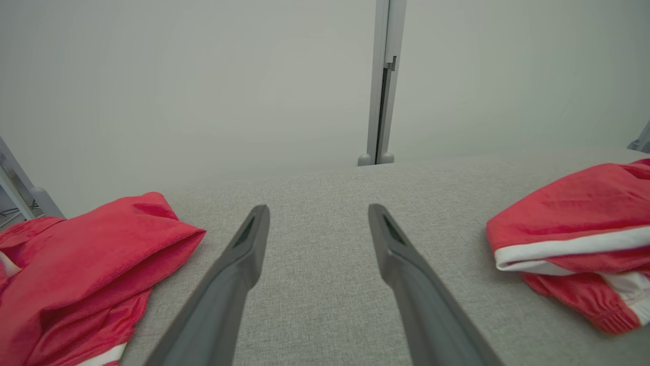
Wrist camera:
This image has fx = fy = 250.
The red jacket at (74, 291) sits 16.8 centimeters from the camera.
